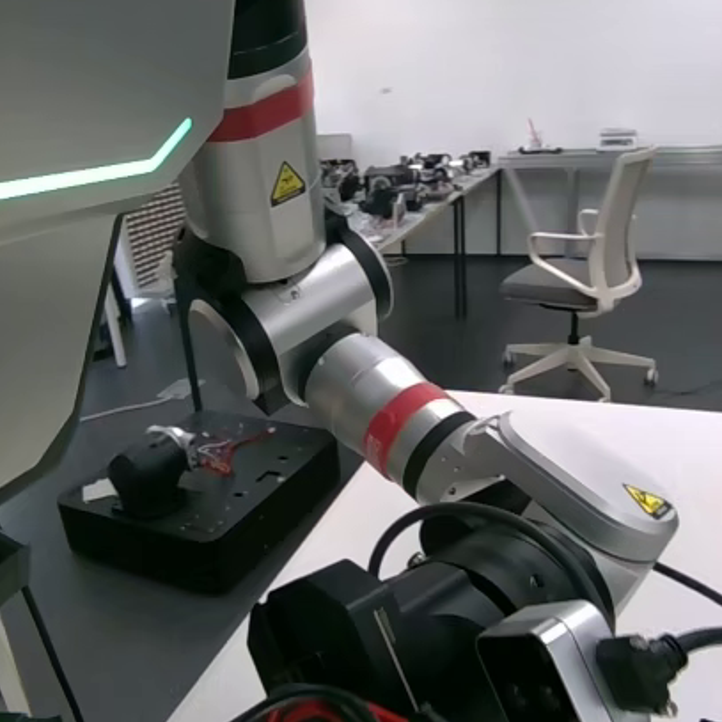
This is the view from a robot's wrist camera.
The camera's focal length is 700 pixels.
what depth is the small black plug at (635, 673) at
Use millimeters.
Approx. 188 millimeters
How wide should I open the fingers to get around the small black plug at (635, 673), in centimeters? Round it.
Approx. 2 centimeters
